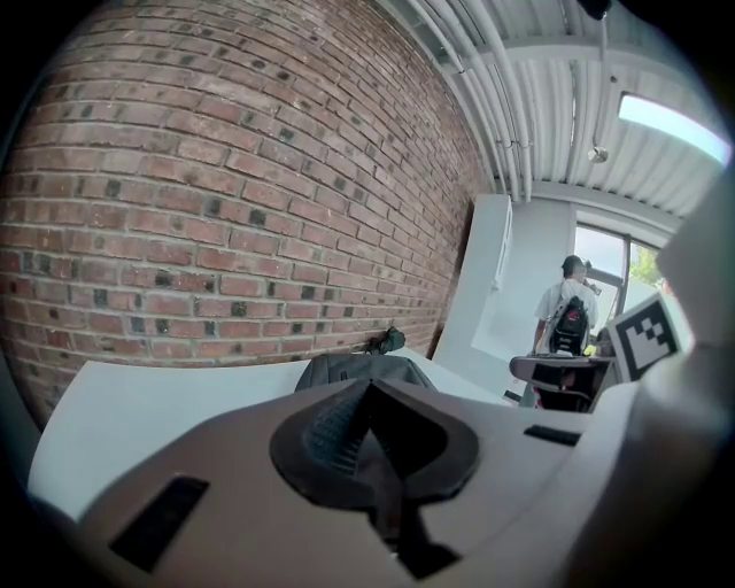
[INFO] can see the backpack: yes
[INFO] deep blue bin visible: no
